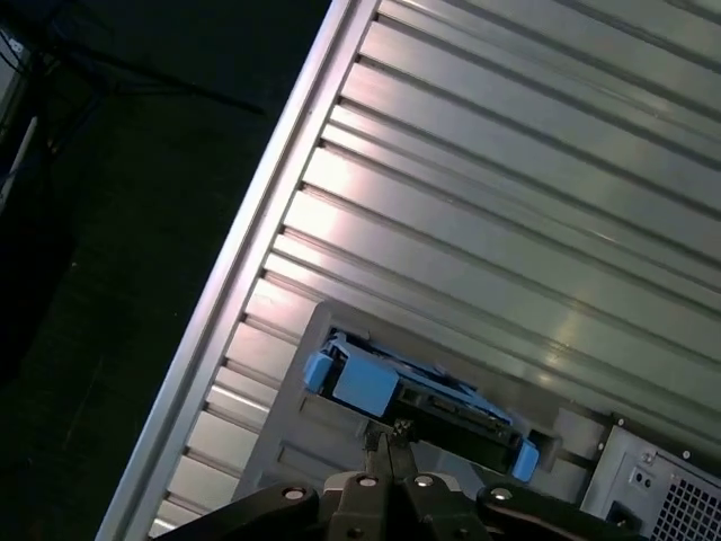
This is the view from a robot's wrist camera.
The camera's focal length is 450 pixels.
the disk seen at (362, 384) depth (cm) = 21
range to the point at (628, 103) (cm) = 38
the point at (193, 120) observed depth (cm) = 120
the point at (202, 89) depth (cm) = 115
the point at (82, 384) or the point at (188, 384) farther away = point at (82, 384)
